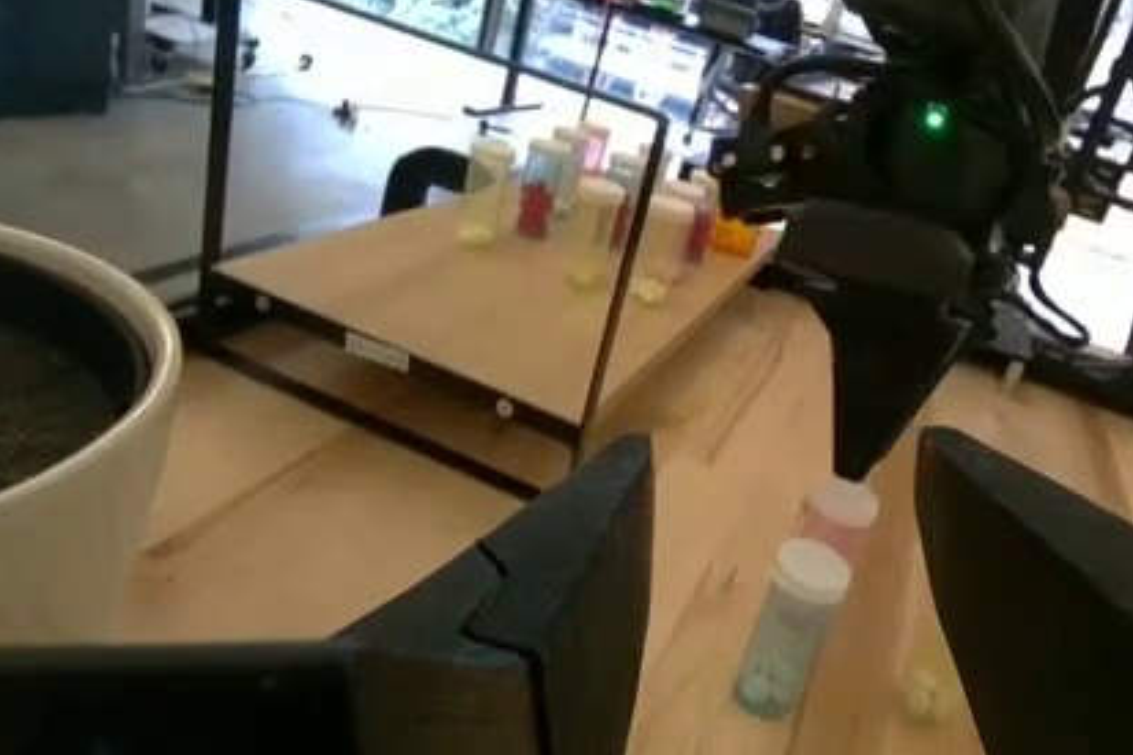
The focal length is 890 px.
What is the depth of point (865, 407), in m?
0.33
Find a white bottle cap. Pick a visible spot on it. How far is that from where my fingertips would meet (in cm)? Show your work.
Where the fingertips would meet: at (785, 473), depth ≈ 11.0 cm
White bottle cap: at (813, 572), depth ≈ 30.7 cm
Forward = object depth - fingertip depth = 30.7 - 11.0 = 19.7 cm
Right of the fingertips ≈ 2.8 cm
Down from the fingertips ≈ 6.9 cm
Total distance = √(forward² + right² + down²) = √(19.7² + 2.8² + 6.9²) = 21.1 cm
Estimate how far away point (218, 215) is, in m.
0.41
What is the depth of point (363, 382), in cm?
44.5
